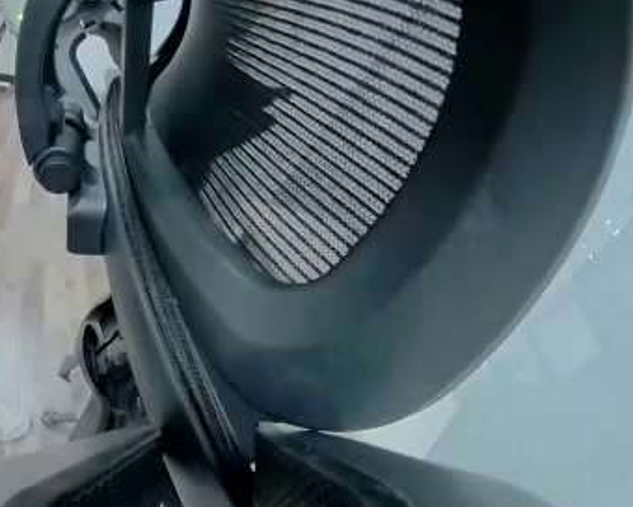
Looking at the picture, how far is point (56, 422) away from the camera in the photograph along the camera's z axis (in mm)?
522

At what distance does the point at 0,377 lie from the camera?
459 mm

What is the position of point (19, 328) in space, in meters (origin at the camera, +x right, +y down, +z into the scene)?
(-1.007, 0.246, 0.590)

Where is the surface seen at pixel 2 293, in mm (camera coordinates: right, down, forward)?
(-1123, 117, 601)

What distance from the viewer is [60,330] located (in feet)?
2.31

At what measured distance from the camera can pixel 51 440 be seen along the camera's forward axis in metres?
0.48

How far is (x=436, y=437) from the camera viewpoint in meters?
0.75

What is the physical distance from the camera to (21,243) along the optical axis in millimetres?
763

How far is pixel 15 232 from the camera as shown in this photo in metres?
0.77

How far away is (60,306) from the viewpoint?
2.484ft

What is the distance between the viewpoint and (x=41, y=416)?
0.50 m
